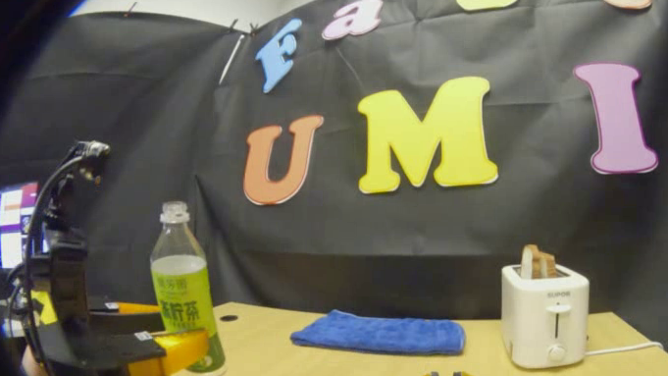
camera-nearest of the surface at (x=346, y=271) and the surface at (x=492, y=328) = the surface at (x=492, y=328)
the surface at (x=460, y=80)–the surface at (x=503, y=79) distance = 11.7 centimeters
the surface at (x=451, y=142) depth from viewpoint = 74.7 centimeters
